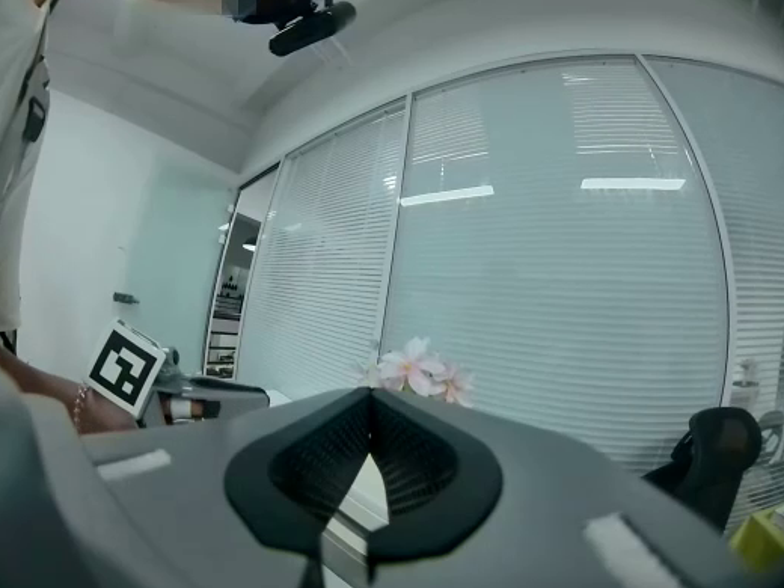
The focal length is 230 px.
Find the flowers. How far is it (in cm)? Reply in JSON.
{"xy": [418, 368], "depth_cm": 24.7}
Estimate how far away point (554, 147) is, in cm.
56.1
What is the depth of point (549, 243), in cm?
53.8
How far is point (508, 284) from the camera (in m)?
0.587
